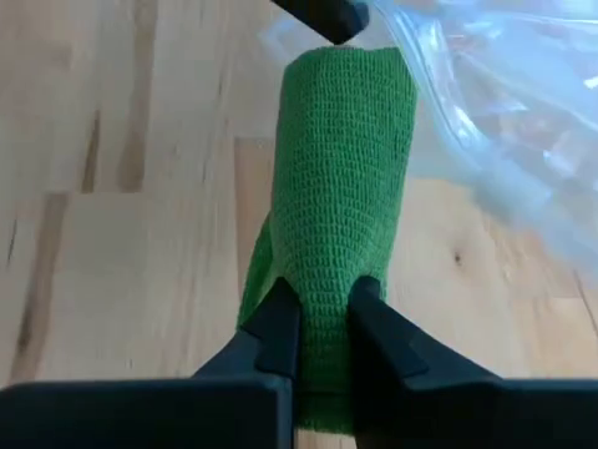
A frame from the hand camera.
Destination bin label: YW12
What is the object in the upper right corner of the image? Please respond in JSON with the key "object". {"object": "clear plastic bag"}
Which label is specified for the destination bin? YW12
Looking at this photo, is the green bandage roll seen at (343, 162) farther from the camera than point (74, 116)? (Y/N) N
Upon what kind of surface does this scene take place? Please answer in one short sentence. The scene takes place on a light-coloured wooden surface.
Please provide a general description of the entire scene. A dark gripper at the bottom of the view is holding a piece of green, ribbed fabric above a light wooden surface. A clear plastic bag is at the upper right, and part of a black object is visible at the top edge.
